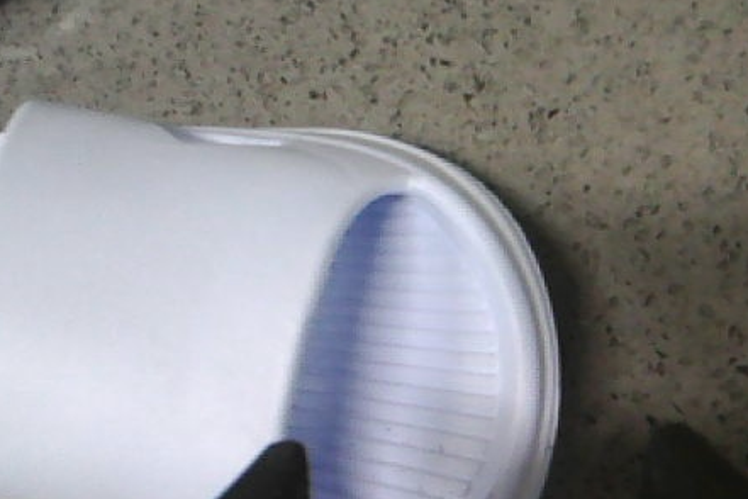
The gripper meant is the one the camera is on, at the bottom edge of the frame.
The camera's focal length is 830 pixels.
Query: Is the slipper near (x=163, y=301) further left than the gripper is? Return JSON.
Result: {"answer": true}
Query: How far past the fingertips, in the pointing direction, is the slipper near (x=163, y=301) in centimeters? A rough figure will do. Return JSON.
Result: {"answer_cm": 6}
